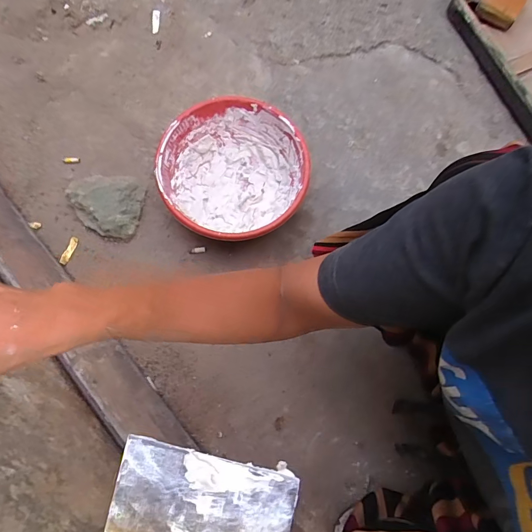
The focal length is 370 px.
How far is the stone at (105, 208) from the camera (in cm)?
69.7
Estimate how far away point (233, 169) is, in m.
0.629
